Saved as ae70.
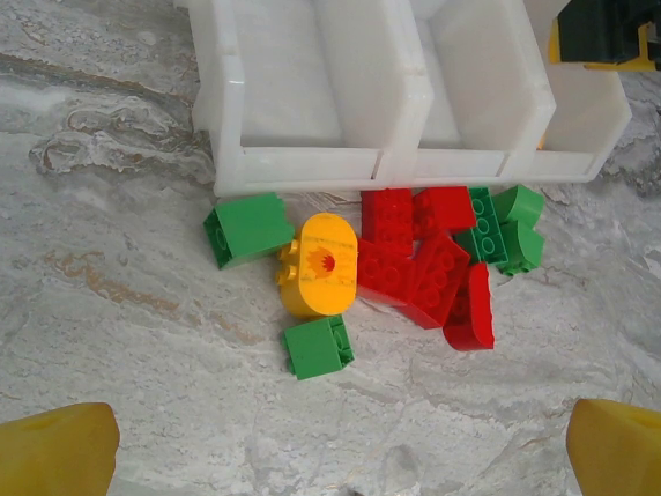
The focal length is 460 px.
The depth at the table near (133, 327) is 245 millimeters.
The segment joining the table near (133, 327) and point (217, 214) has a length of 76 millimeters.
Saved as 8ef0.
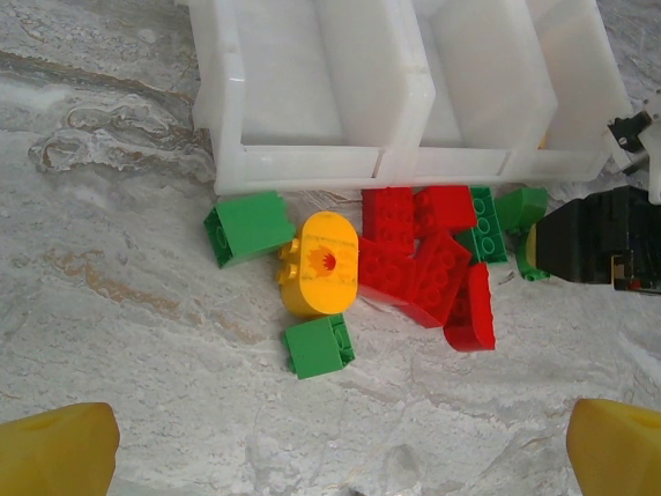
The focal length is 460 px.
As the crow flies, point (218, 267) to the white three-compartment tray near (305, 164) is 81 millimeters.
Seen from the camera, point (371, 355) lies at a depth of 305 millimeters.
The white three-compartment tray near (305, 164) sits 273 millimeters from the camera.
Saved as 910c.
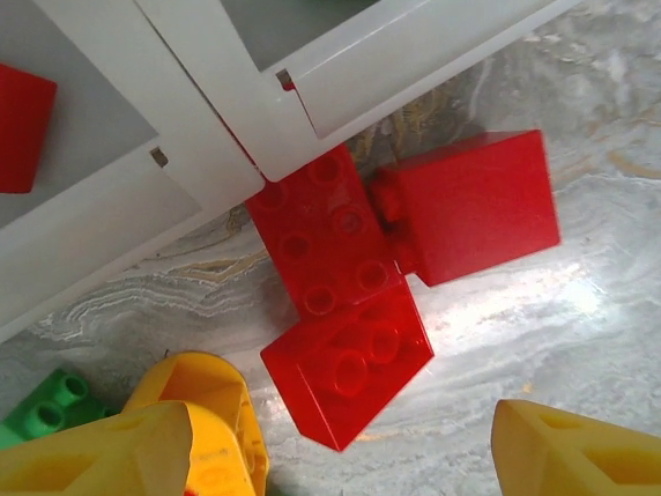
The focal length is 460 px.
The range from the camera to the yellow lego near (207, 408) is 123 millimeters.
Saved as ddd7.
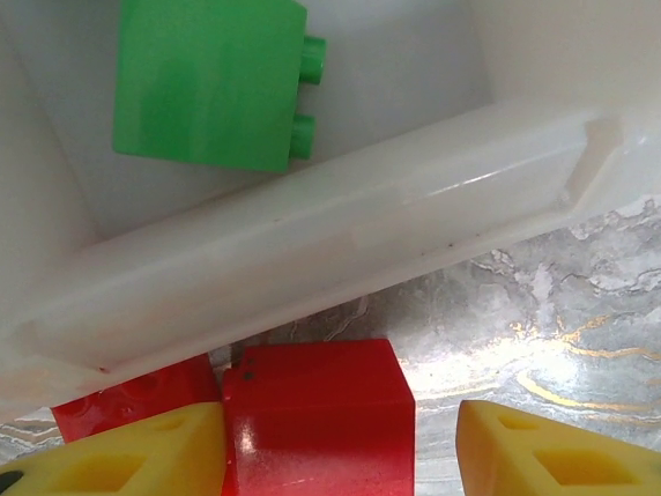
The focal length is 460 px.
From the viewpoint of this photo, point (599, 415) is 131 millimeters away.
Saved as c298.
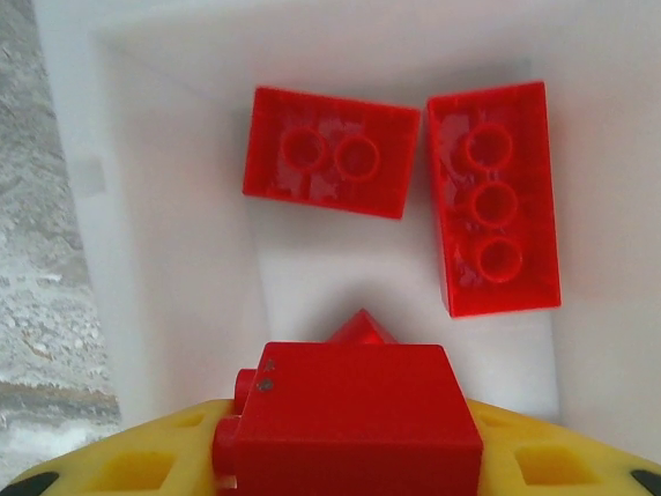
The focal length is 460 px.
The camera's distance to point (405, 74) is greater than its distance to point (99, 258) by 58 millimeters.
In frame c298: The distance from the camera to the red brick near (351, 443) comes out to 72 millimeters.
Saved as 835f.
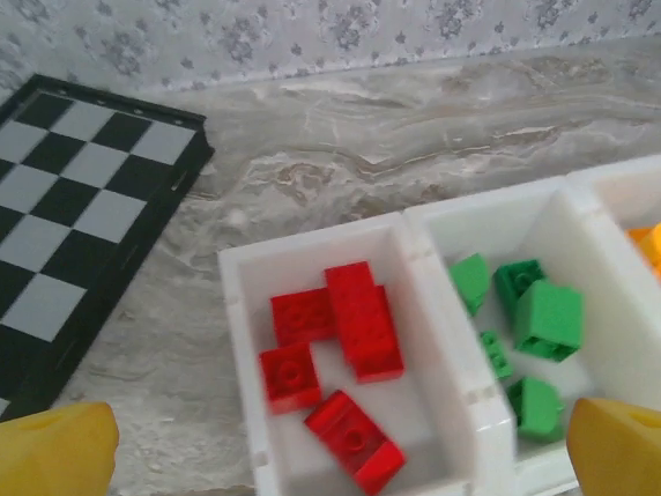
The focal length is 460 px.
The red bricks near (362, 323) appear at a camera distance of 290 millimeters.
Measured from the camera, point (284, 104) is 465 millimeters away.
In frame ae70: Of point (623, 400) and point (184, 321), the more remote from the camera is point (623, 400).
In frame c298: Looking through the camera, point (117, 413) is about 177 millimeters away.
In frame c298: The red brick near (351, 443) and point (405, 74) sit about 114 millimeters from each other.
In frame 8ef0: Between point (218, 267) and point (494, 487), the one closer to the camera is point (218, 267).
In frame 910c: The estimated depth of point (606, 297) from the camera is 161 millimeters.
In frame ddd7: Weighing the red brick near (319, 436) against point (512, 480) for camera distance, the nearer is point (512, 480).
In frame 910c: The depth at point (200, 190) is 100 millimeters.
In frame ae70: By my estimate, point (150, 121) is 279 millimeters from the camera.
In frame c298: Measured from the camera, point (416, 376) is 89 millimeters away.
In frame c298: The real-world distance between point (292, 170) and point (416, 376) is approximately 70 millimeters.
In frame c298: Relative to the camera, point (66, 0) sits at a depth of 85 millimeters.
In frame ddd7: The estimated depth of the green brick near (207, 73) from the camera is 77 millimeters.
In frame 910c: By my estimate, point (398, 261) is 127 millimeters from the camera.
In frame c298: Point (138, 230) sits 90 millimeters from the camera.
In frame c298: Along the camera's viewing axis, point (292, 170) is 132 millimeters out.
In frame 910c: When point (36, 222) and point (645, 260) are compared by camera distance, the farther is point (645, 260).
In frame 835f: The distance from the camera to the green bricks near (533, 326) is 276 millimeters.
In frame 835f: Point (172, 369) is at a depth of 321 millimeters.
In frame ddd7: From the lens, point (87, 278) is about 70 millimeters away.
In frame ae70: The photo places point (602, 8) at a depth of 312 millimeters.
